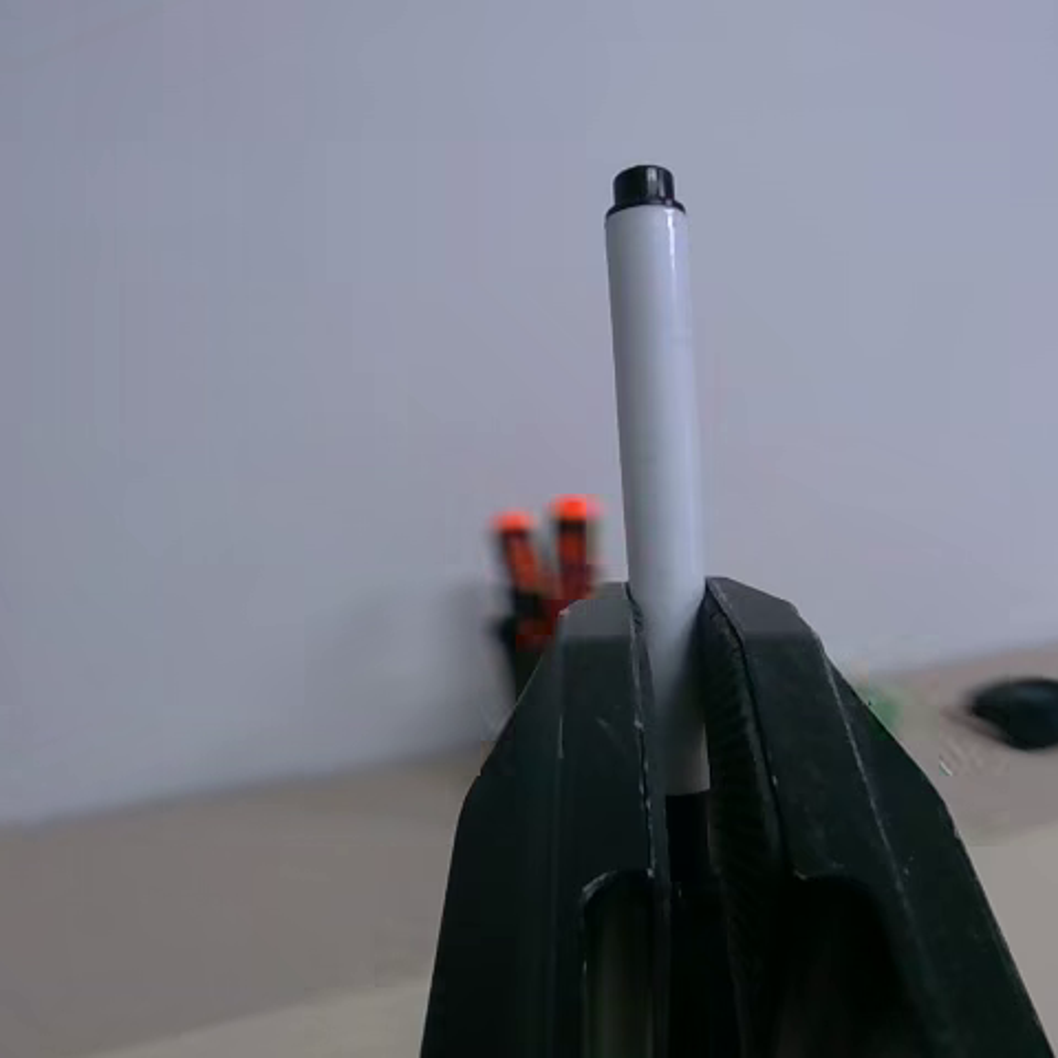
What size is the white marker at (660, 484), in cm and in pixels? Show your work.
Real size ≈ 6.7 cm
Edge pixels: (643, 166), (677, 795)
Size in the image = √((677 - 643)² + (795 - 166)²) = 630 px
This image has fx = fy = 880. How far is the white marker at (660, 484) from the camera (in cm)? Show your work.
Distance from the camera = focal length · real size / size in the image = 880 · 6.7 / 630 = 9.4 cm
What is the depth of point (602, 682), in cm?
7.3
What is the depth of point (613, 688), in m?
0.073
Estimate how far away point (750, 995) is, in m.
0.064
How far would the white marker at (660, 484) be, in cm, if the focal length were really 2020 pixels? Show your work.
Distance from the camera = focal length · real size / size in the image = 2020 · 6.7 / 630 = 21.5 cm
